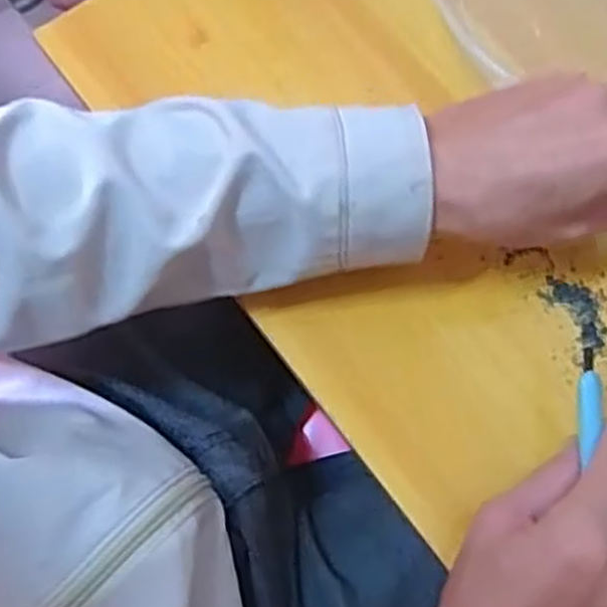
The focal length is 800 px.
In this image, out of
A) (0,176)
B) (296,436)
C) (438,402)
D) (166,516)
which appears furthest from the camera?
(296,436)

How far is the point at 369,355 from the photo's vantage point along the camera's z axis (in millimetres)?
418

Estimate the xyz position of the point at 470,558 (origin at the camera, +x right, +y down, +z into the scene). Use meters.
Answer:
(0.071, 0.108, 0.339)

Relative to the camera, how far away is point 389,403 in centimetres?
41.2

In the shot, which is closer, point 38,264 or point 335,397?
point 38,264

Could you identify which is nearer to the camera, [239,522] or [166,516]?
[166,516]

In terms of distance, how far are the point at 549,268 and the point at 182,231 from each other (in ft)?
0.668

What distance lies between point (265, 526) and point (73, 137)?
22.1cm

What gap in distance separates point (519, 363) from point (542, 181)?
113mm

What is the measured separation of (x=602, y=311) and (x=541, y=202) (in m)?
0.106

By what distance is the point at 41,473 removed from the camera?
347mm

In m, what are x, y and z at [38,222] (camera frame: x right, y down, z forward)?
(-0.108, -0.033, 0.329)

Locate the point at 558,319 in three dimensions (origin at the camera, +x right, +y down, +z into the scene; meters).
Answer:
(0.135, 0.008, 0.418)

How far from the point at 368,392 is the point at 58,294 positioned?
16.2cm

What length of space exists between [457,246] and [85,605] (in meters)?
0.252

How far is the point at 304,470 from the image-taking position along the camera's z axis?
22.52 inches

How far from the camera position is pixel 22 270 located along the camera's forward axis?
0.337m

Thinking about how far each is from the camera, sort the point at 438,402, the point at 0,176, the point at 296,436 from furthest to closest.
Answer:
the point at 296,436, the point at 438,402, the point at 0,176

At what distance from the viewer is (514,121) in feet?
1.123

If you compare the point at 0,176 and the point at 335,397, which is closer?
the point at 0,176

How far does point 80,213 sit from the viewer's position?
1.090ft

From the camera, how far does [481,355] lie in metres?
0.416

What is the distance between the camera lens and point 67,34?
0.485 metres
